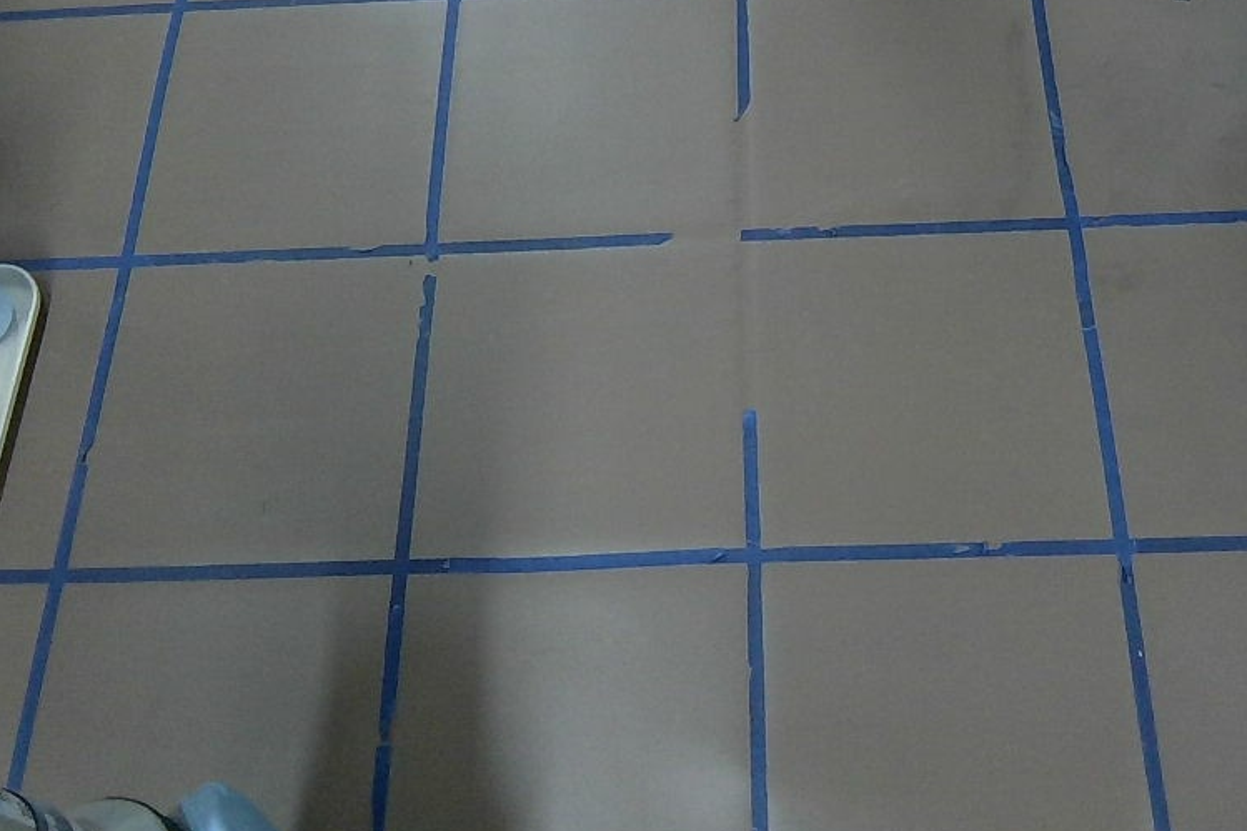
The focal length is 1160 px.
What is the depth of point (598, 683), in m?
0.758
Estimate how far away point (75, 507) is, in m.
0.828
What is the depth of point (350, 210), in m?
0.911
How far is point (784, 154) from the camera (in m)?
0.909
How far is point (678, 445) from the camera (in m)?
0.820
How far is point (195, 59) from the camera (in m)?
0.984
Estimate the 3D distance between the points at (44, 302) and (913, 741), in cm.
71.1
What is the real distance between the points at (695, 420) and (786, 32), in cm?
33.5
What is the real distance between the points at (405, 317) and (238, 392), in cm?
13.2
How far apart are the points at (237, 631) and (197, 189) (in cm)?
35.5
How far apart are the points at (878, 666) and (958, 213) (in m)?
0.333
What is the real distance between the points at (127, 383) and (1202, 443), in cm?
77.7
